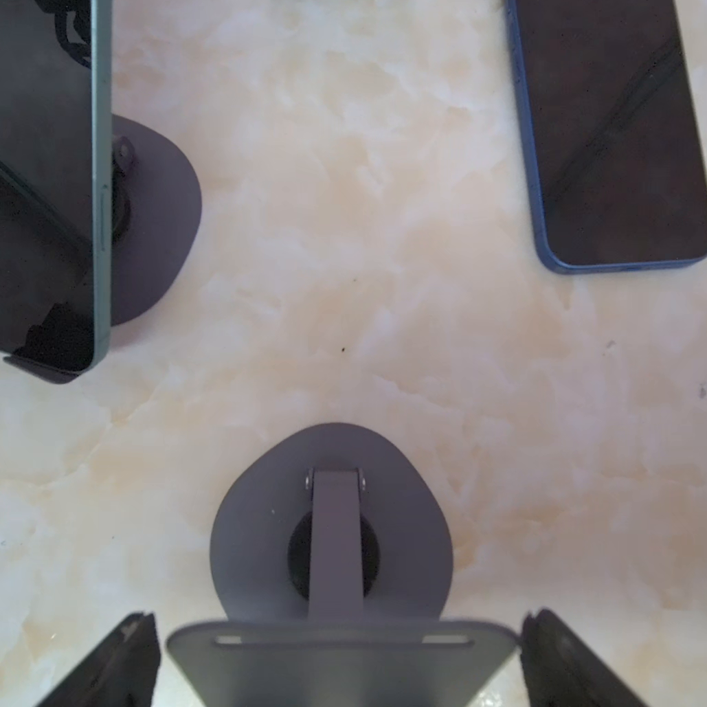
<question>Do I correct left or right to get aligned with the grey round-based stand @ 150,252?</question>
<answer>left</answer>
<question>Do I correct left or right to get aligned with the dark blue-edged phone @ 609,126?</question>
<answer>right</answer>
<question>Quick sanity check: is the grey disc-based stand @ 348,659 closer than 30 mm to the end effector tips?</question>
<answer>Yes</answer>
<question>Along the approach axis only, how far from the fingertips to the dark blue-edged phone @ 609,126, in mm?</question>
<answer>150</answer>
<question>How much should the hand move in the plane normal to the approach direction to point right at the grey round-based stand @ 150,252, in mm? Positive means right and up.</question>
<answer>[-71, 46]</answer>
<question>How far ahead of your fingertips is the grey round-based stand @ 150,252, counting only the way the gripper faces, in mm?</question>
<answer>122</answer>
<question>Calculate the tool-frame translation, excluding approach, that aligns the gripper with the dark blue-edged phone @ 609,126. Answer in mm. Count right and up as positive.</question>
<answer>[115, 88]</answer>
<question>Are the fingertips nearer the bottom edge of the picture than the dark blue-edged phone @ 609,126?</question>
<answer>Yes</answer>
